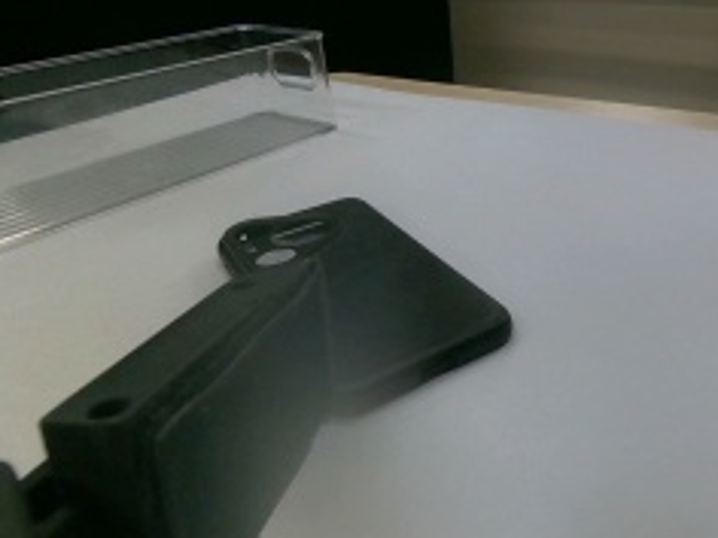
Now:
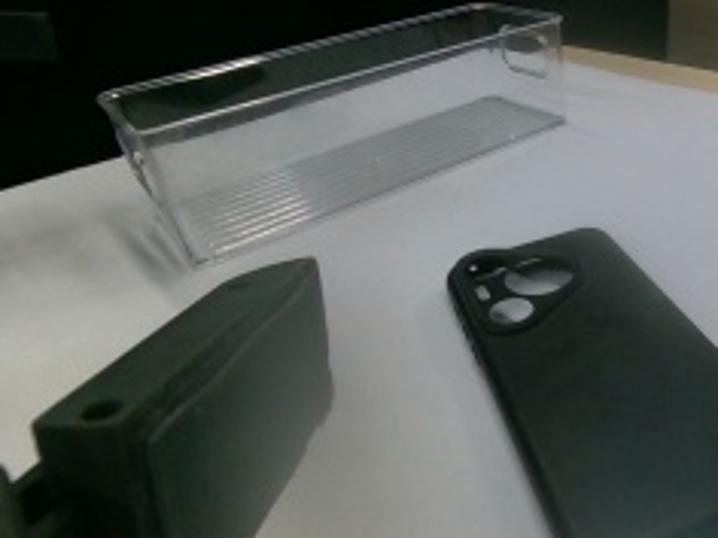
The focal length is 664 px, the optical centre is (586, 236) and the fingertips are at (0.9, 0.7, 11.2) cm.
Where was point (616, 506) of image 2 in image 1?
[356, 361]
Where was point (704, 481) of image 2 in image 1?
[424, 337]
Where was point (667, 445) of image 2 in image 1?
[399, 320]
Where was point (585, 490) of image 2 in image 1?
[333, 356]
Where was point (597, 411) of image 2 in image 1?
[345, 309]
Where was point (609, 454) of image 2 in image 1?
[353, 332]
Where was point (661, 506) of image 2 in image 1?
[391, 355]
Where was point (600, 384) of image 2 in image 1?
[348, 291]
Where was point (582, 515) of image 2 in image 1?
[329, 370]
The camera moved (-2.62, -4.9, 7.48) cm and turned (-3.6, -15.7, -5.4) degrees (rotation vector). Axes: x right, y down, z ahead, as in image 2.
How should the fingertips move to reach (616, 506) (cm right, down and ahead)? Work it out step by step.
Same point in image 1: (356, 361)
Lens distortion: small
With the camera's turn undone = (356, 361) rotated by (3.6, 15.7, 5.4) degrees = (539, 300)
Disparity in y = 300 - 506 = -206 px
Pixels from centre = 300 - 236 = 64 px
Depth = (focal length * move down - pixels from centre * move ahead) / disparity = (664 * (-4.9) - 64 * 7.48) / (-206) = (-3253.6 - 478.72) / (-206) = -3732.32 / (-206) = 18.1 cm
Right of the camera = (x - centre x) * depth / focal length = (616 - 586) * 18.1 / 664 = 0.8 cm
Down from the camera = (y - centre y) * depth / focal length = (506 - 236) * 18.1 / 664 = 7.4 cm
Offset = (right, down, depth) - fingertips = (0.8, 7.4, 18.1) - (0.9, 0.7, 11.2) = (-0.1, 6.7, 6.9) cm
Between the fingers? no
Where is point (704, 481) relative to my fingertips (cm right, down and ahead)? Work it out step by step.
Same point in image 1: (424, 337)
Lens distortion: small
With the camera's turn undone = (424, 337) rotated by (3.6, 15.7, 5.4) degrees = (603, 285)
Disparity in y = 285 - 481 = -196 px
Pixels from centre = 285 - 236 = 49 px
Depth = (focal length * move down - pixels from centre * move ahead) / disparity = (664 * (-4.9) - 49 * 7.48) / (-196) = (-3253.6 - 366.52) / (-196) = -3620.12 / (-196) = 18.5 cm
Right of the camera = (x - centre x) * depth / focal length = (704 - 586) * 18.5 / 664 = 3.3 cm
Down from the camera = (y - centre y) * depth / focal length = (481 - 236) * 18.5 / 664 = 6.8 cm
Offset = (right, down, depth) - fingertips = (3.3, 6.8, 18.5) - (0.9, 0.7, 11.2) = (2.4, 6.1, 7.3) cm
Between the fingers? no
